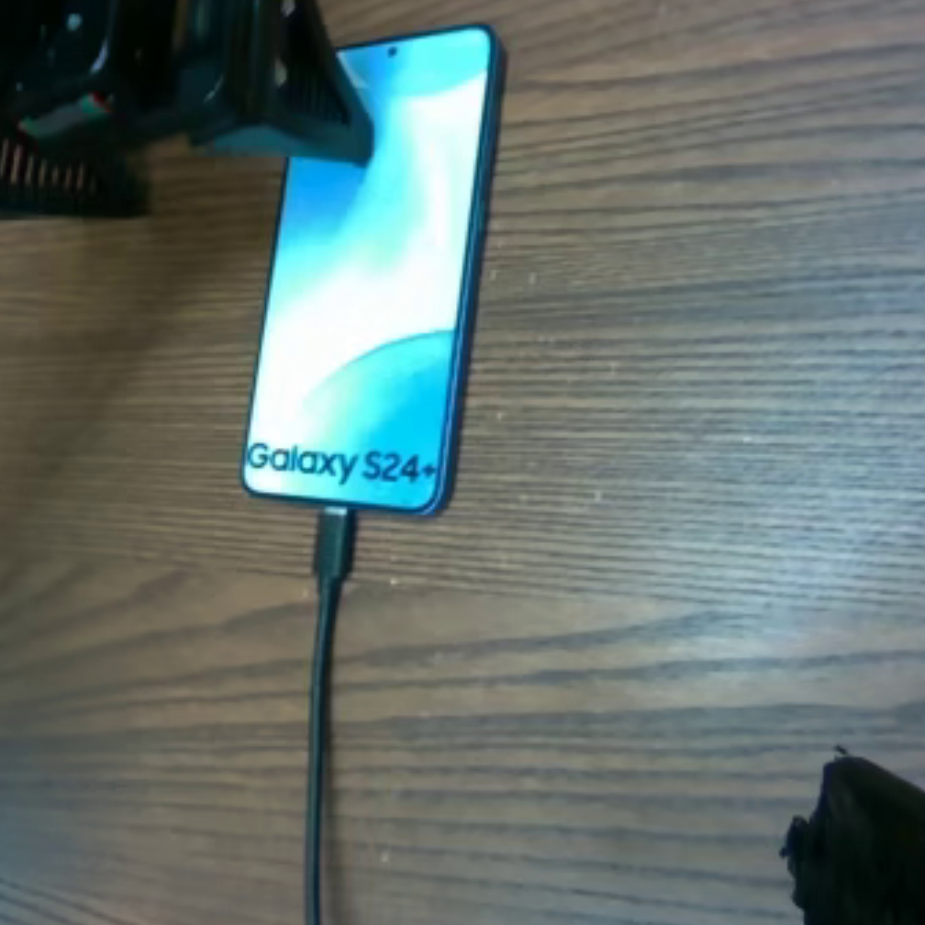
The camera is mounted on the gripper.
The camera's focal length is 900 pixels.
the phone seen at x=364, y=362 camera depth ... 11.3 inches
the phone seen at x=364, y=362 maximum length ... 6.1 inches
